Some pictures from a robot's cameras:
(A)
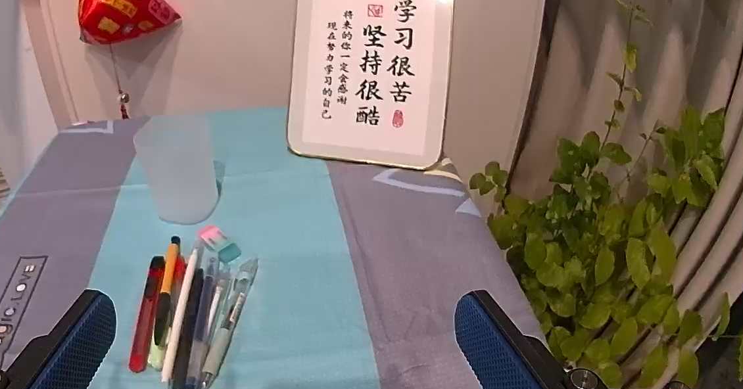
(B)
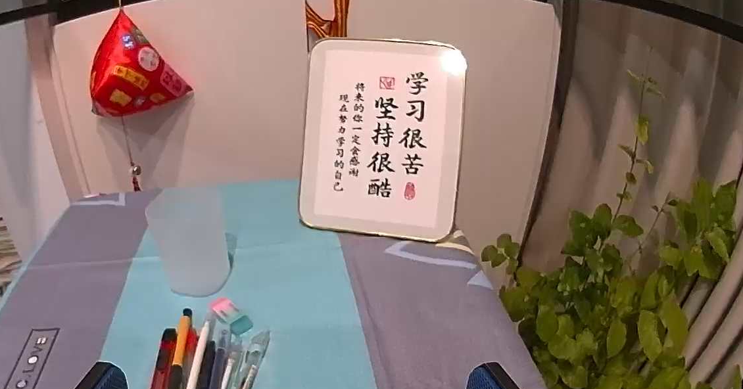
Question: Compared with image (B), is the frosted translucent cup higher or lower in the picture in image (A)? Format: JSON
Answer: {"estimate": "higher"}

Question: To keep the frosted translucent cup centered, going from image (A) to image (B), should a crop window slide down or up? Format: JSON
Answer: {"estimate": "down"}

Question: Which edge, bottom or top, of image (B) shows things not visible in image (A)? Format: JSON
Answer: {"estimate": "top"}

